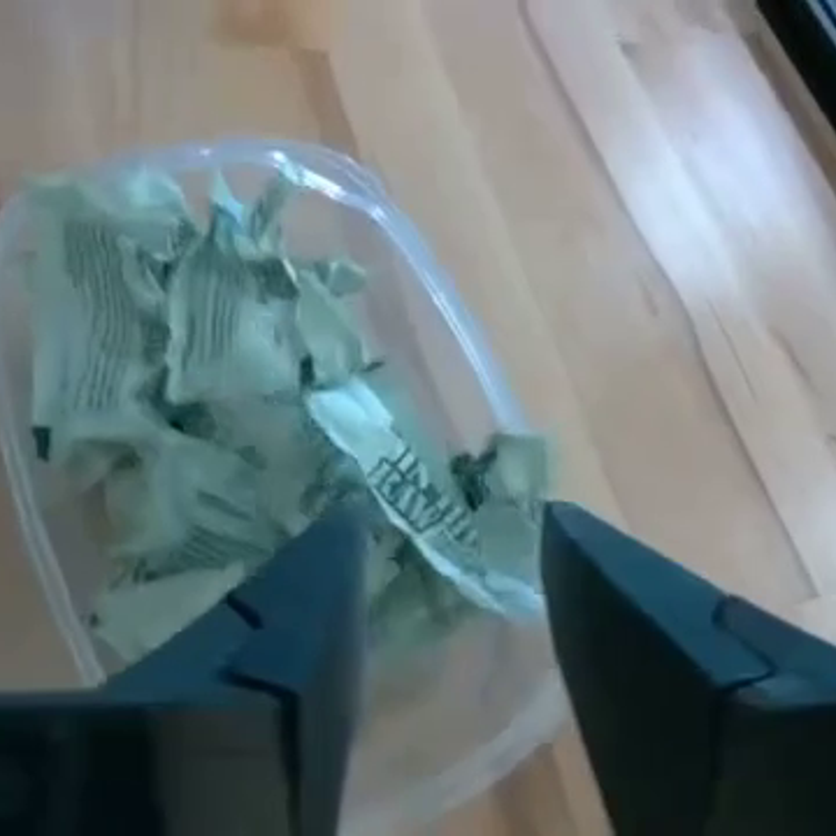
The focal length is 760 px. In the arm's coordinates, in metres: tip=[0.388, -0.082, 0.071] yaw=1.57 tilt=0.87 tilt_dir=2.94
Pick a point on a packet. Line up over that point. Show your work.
Packet: pixel (428, 493)
Going straight down, the gripper lands at: (404, 612)
Error right in the picture ≈ 0.003 m
Error up in the picture ≈ 0.021 m
Picture right, in the arm's axes = (cos(yaw), sin(yaw)) = (cos(1.57), sin(1.57)) = (0.001, 1.000)
Picture up, in the arm's axes = (-sin(yaw), cos(yaw)) = (-1.000, 0.001)
Move = error right × picture right + error up × picture up = 0.003 × (0.001, 1.000) + 0.021 × (-1.000, 0.001) = (-0.021, 0.003) m
Goal = tip + move = (0.388, -0.082) + (-0.021, 0.003) = (0.367, -0.079) m
Length of the move = √((-0.021)² + 0.003²) = 0.021 m
Lined up already (within 0.02 m)? 0.021 ≥ 0.02, so no
